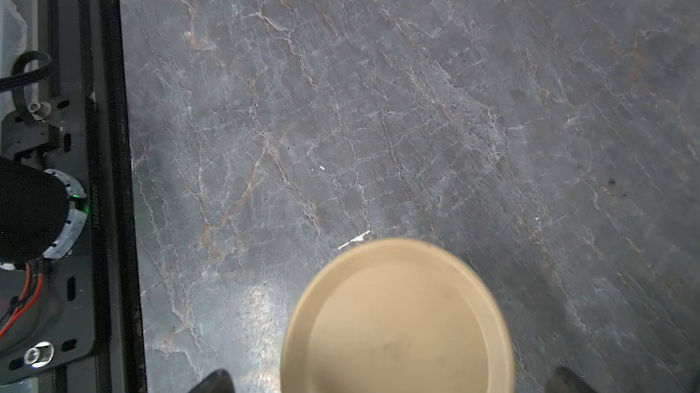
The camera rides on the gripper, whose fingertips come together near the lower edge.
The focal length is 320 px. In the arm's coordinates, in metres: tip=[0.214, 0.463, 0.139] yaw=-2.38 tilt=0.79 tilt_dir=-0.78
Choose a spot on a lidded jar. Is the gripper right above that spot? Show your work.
Lidded jar: pixel (396, 363)
Spot straight below the gripper: (394, 376)
Error right in the image ≈ 0.001 m
Error up in the image ≈ 0.004 m
Image right, in the arm's axes = (cos(yaw), sin(yaw)) = (cos(-2.38), sin(-2.38)) = (-0.724, -0.690)
Image up, in the arm's axes = (-sin(yaw), cos(yaw)) = (0.690, -0.724)
Move = error right × image right + error up × image up = 0.001 × (-0.724, -0.690) + 0.004 × (0.690, -0.724) = (0.002, -0.004) m
Goal = tip + move = (0.214, 0.463) + (0.002, -0.004) = (0.216, 0.459) m
Distance to move = √(0.002² + (-0.004)²) = 0.004 m
Lined up (within 0.02 m)? 0.004 < 0.02, so yes
